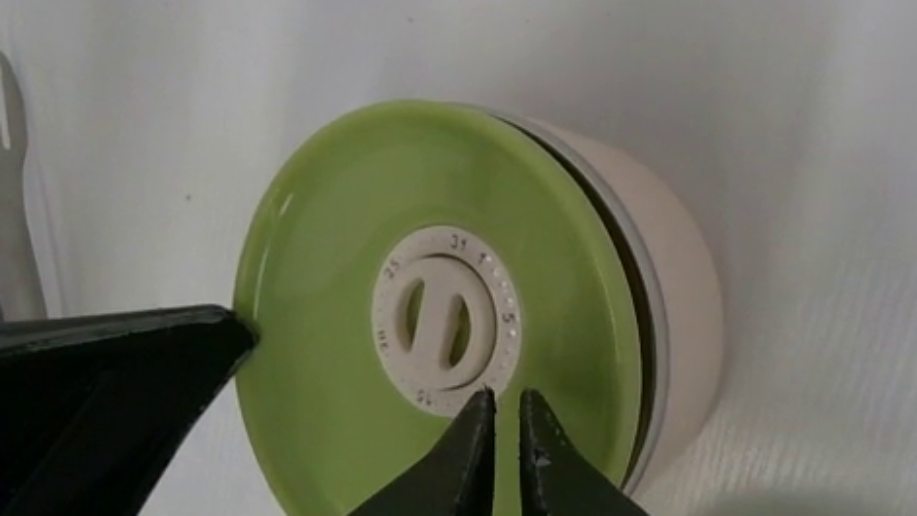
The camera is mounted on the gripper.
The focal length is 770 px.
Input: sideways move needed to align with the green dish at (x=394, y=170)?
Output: Left 2.5 centimeters.
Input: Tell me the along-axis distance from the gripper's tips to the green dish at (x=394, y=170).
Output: Approx. 5.5 centimeters.
